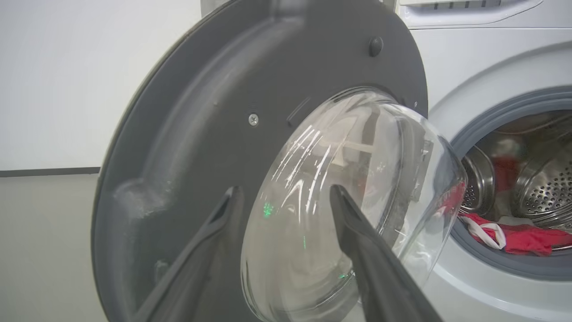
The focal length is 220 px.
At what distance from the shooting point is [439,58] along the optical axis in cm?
36.5

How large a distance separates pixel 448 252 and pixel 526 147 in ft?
1.423

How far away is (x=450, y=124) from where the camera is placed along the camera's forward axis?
1.308 ft

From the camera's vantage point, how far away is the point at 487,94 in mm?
354

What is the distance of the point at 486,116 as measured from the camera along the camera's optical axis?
0.364 m

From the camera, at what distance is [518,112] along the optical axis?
33.6 centimetres

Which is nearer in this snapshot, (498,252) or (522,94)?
(522,94)

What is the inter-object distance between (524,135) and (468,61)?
1.505 ft

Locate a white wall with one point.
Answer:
[67, 81]

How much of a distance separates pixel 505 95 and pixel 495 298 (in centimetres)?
40.8

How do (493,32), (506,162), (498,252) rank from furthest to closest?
(506,162) → (498,252) → (493,32)

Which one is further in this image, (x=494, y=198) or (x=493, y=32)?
(x=494, y=198)

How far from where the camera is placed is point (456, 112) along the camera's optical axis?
0.387m

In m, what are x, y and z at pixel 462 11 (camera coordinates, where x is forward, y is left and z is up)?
(0.330, -0.282, 0.261)

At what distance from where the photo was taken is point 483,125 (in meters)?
0.369

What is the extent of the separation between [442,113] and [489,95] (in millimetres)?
74

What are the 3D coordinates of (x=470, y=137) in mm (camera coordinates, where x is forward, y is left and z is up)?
(385, -334, 66)

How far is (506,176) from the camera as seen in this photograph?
641 mm
